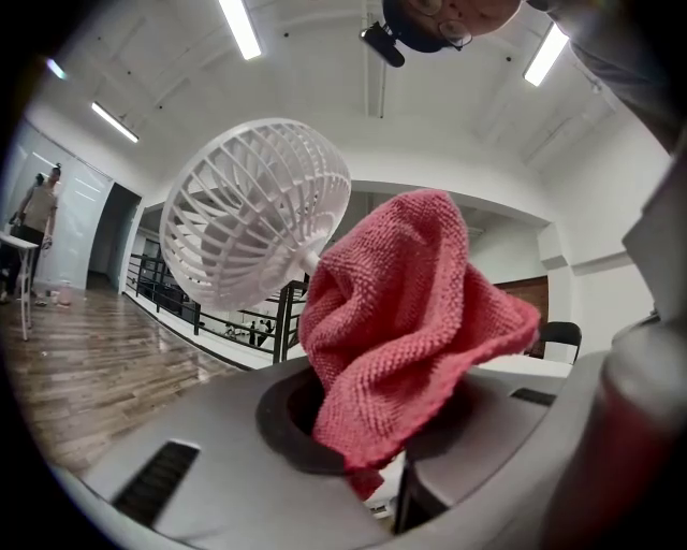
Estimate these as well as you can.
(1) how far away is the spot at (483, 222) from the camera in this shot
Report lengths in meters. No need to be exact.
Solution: 3.39 meters.
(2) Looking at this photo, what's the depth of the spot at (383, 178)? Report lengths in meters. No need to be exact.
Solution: 1.60 meters.
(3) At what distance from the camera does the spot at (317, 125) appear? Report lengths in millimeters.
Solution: 1812 millimeters.
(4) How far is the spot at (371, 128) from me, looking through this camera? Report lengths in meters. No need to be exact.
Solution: 1.76 meters.
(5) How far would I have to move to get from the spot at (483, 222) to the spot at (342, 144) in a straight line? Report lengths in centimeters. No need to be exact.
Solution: 376 centimeters.
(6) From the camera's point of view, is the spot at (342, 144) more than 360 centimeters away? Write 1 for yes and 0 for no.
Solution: 0
